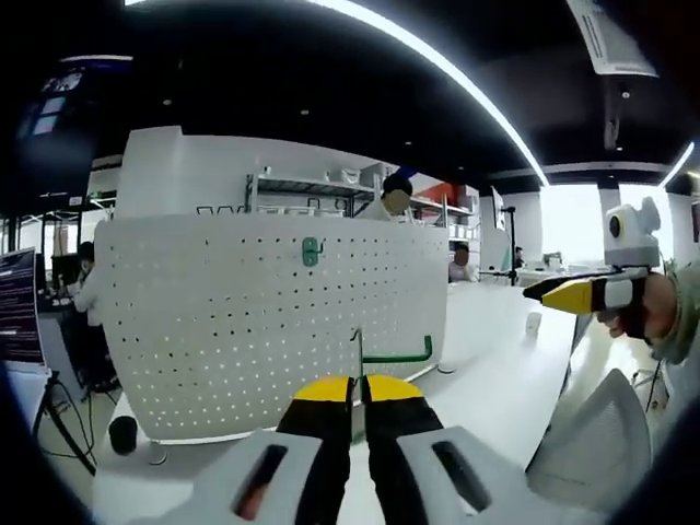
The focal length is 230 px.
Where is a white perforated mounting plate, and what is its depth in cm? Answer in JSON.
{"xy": [219, 317], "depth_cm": 27.6}
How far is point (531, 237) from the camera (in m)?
4.282
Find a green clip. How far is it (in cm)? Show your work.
Position in the image: (311, 253)
Edge pixels: (307, 266), (314, 238)
Span in pixels = √((314 - 307)² + (266 - 238)²) = 29 px
Actual span ≈ 4.5 cm
Distance = focal length × actual span / span in pixels = 230 × 4.5 / 29 = 35.7 cm
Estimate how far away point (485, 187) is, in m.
4.676
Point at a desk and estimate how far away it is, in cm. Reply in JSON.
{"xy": [492, 383], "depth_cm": 43.4}
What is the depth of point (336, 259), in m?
0.374
